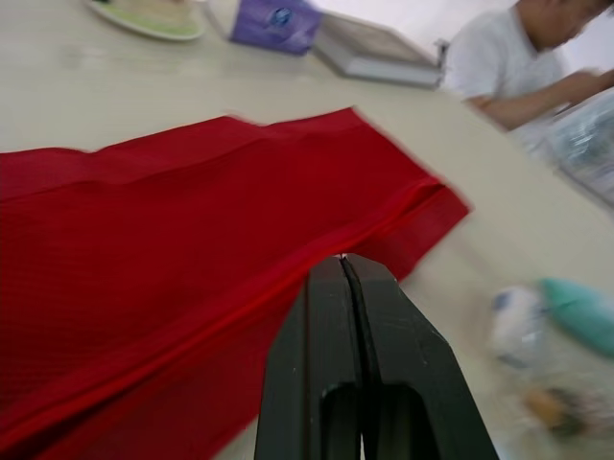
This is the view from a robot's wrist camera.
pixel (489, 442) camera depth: 52 millimetres
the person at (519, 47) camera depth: 903 millimetres
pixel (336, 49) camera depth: 494 millimetres
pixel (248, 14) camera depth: 426 millimetres
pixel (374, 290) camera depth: 73 millimetres
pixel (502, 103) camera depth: 857 millimetres
